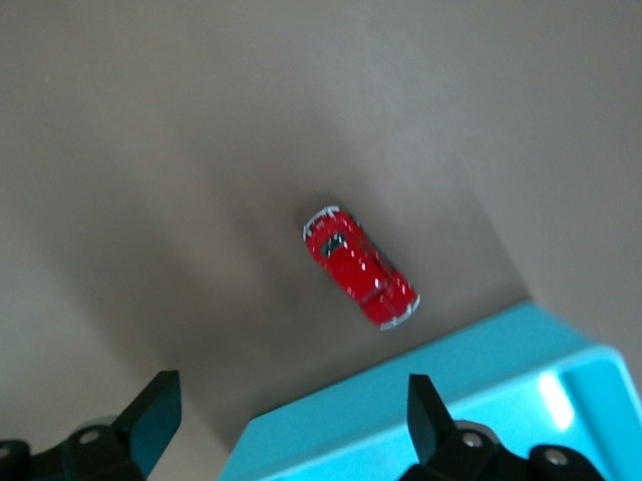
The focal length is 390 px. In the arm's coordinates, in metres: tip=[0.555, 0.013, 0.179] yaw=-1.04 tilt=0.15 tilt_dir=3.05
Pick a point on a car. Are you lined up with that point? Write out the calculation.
Car: pixel (339, 246)
Going straight down, the gripper lands at: (324, 272)
Error right in the picture ≈ 0.012 m
Error up in the picture ≈ 0.023 m
Picture right, in the arm's axes = (cos(yaw), sin(yaw)) = (cos(-1.04), sin(-1.04)) = (0.506, -0.862)
Picture up, in the arm's axes = (-sin(yaw), cos(yaw)) = (0.862, 0.506)
Move = error right × picture right + error up × picture up = 0.012 × (0.506, -0.862) + 0.023 × (0.862, 0.506) = (0.026, 0.001) m
Goal = tip + move = (0.555, 0.013) + (0.026, 0.001) = (0.581, 0.014) m
Distance to move = √(0.026² + 0.001²) = 0.026 m
Lined up (within 0.02 m)? 0.026 ≥ 0.02, so no
